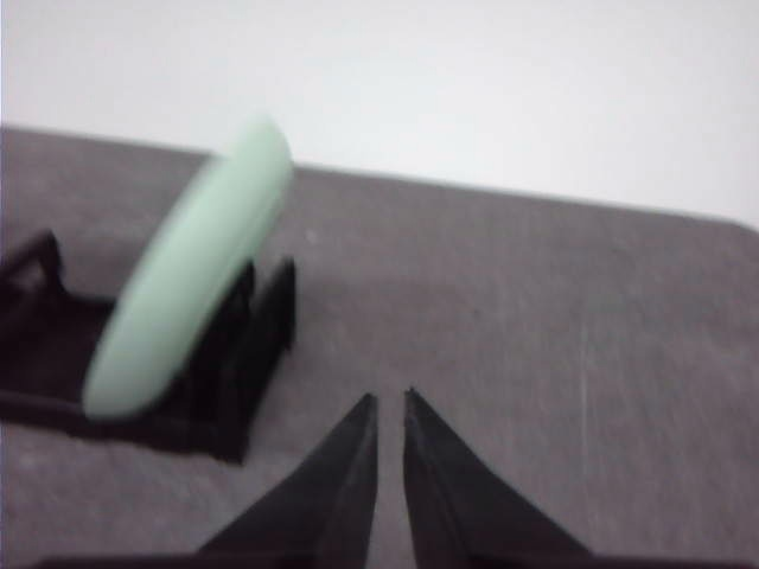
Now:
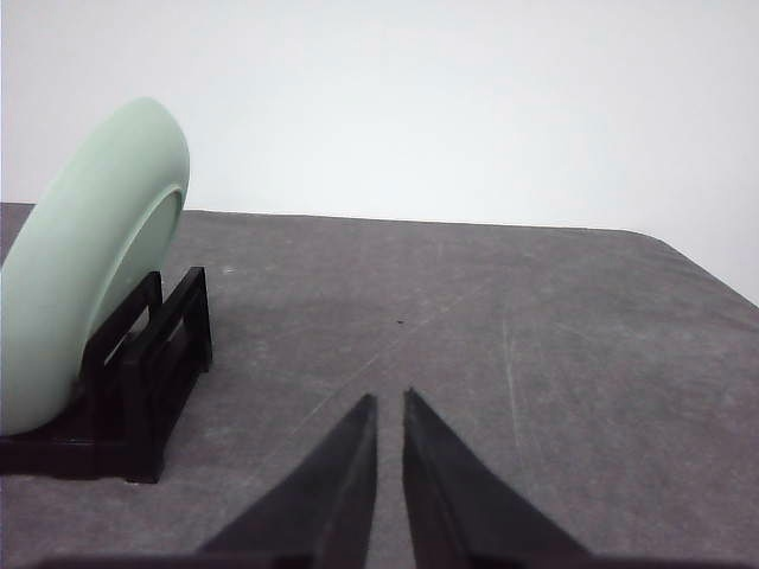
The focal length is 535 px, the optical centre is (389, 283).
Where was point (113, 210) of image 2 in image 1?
[220, 233]
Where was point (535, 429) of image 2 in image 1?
[603, 454]
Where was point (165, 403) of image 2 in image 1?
[253, 390]
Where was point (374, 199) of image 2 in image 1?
[461, 166]
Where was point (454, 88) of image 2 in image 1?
[563, 53]
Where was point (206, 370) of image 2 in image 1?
[289, 349]
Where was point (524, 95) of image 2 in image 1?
[640, 65]
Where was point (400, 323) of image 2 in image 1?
[476, 313]
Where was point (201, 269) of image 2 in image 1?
[290, 258]
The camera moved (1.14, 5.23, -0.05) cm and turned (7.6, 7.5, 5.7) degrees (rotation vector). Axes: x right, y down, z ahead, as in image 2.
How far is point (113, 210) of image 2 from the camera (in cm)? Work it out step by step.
In image 1: (220, 233)
Lens distortion: small
Without the rotation = (220, 233) rotated by (-7.6, -7.5, -5.7) degrees = (139, 325)
Disparity in y = 325 − 210 = 115 px
Pixels from centre = 325 − 283 = 42 px
Depth = (focal length × move down − pixels from centre × move ahead) ÷ disparity = (535 × 5.23 − 42 × (-0.05)) ÷ 115 = (2798.05 − (-2.1)) ÷ 115 = 2800.15 ÷ 115 = 24.3 cm
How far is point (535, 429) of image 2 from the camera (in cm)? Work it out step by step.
In image 1: (603, 454)
Lens distortion: small
Without the rotation = (603, 454) rotated by (-7.6, -7.5, -5.7) degrees = (553, 507)
Disparity in y = 507 − 429 = 78 px
Pixels from centre = 507 − 283 = 224 px
Depth = (focal length × move down − pixels from centre × move ahead) ÷ disparity = (535 × 5.23 − 224 × (-0.05)) ÷ 78 = (2798.05 − (-11.2)) ÷ 78 = 2809.25 ÷ 78 = 36.0 cm
